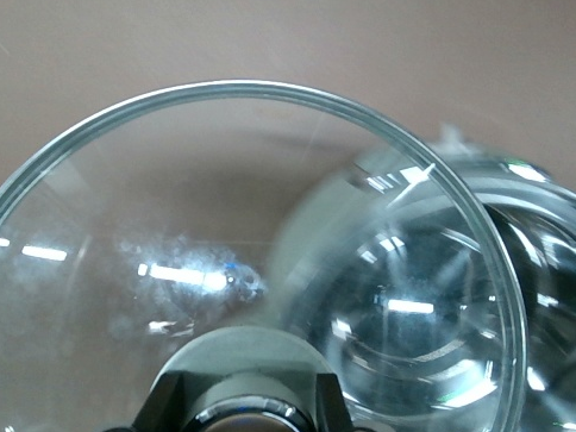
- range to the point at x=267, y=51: 35.9 cm.
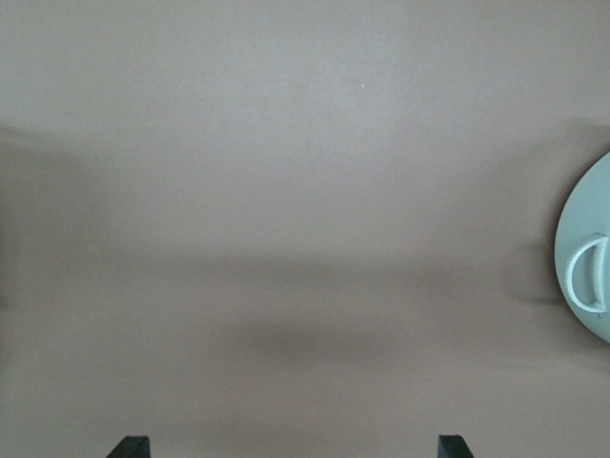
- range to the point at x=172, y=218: 56.1 cm.
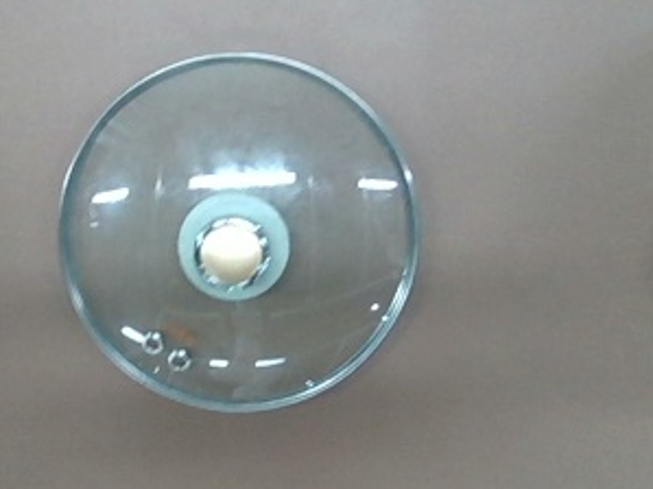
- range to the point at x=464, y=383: 59.1 cm.
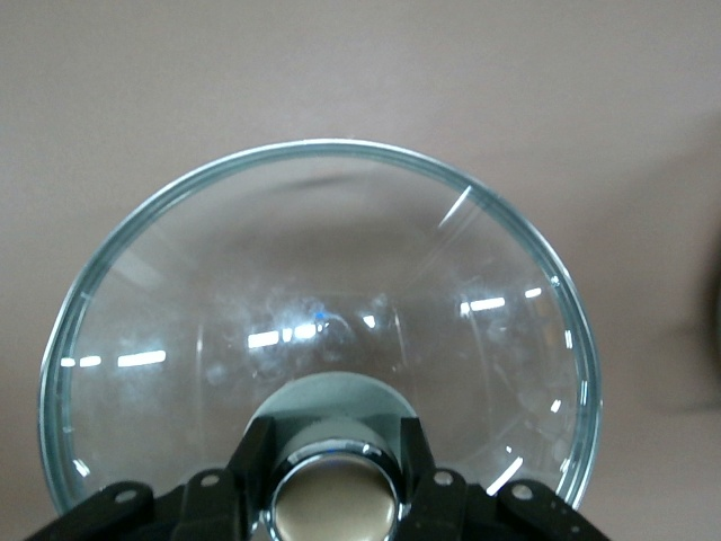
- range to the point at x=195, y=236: 25.4 cm.
